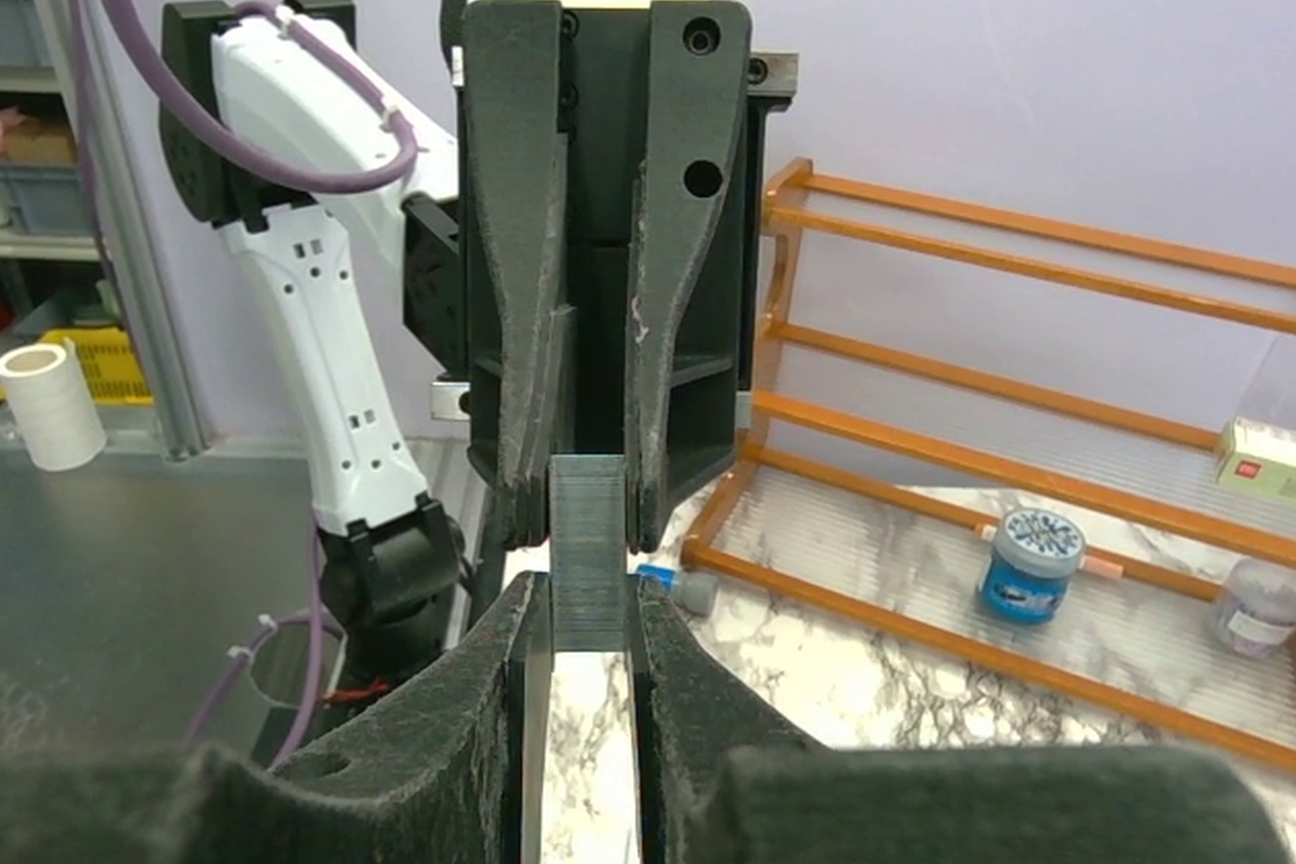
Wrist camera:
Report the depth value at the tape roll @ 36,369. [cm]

It's roughly 81.0 centimeters from the lens.

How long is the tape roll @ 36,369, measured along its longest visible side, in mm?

around 116 millimeters

